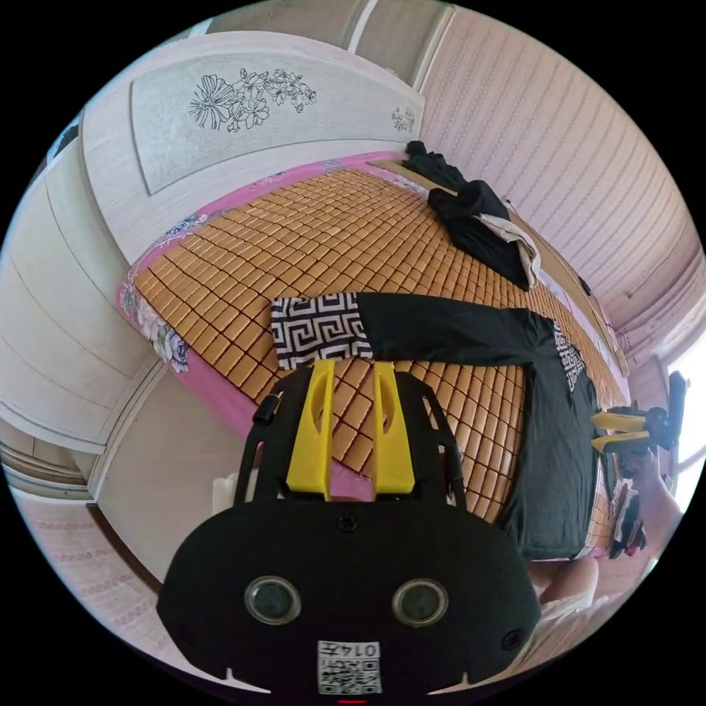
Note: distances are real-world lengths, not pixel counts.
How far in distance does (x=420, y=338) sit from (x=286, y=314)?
0.207 m

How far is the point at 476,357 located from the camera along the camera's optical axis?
1.094 ft

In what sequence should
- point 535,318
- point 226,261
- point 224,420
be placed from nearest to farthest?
point 224,420
point 226,261
point 535,318

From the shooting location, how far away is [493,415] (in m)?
0.302

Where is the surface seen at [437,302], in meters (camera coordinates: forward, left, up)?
(0.361, -0.152, 0.107)

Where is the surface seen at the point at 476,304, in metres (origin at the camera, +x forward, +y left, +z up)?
(0.398, -0.259, 0.121)

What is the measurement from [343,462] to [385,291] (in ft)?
0.912

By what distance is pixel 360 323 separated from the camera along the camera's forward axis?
0.992ft

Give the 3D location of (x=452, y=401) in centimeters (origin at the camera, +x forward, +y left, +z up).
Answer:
(29.4, -14.7, -6.3)

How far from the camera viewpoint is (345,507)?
0.162 feet

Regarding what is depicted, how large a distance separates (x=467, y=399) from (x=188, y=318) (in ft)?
1.473

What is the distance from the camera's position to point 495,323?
1.266ft

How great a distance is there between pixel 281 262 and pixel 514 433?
1.688 ft

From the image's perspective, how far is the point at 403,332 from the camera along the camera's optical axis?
1.041 feet

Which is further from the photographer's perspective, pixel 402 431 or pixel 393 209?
pixel 393 209

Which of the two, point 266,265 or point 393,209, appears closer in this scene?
point 266,265

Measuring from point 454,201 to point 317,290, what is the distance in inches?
25.05

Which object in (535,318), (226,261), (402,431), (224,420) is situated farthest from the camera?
(535,318)

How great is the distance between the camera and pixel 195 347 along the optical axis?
23.2 cm

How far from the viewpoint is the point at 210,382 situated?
0.230m

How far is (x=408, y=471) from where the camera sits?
6.4cm

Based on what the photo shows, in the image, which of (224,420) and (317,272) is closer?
(224,420)

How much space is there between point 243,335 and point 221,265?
16.1 cm
